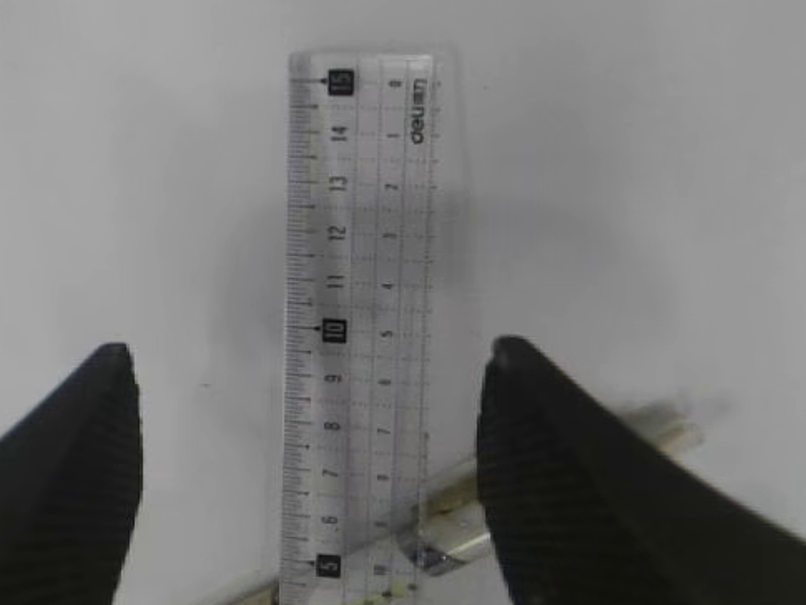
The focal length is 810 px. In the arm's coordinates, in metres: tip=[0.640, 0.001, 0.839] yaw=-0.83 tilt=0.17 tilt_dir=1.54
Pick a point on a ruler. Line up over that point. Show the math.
Ruler: at (364, 108)
Going straight down, the gripper lands at: (329, 246)
Gap right in the picture ≈ 0.007 m
Gap up in the picture ≈ 0.028 m
Picture right, in the arm's axes = (cos(yaw), sin(yaw)) = (cos(-0.83), sin(-0.83)) = (0.675, -0.738)
Picture up, in the arm's axes = (-sin(yaw), cos(yaw)) = (0.738, 0.675)
Move = gap right · picture right + gap up · picture up = 0.007 · (0.675, -0.738) + 0.028 · (0.738, 0.675) = (0.025, 0.014) m
Target = tip + move = (0.640, 0.001) + (0.025, 0.014) = (0.665, 0.015) m
Length of the move = √(0.025² + 0.014²) = 0.029 m
Already lined up (within 0.02 m)? 0.029 ≥ 0.02, so no
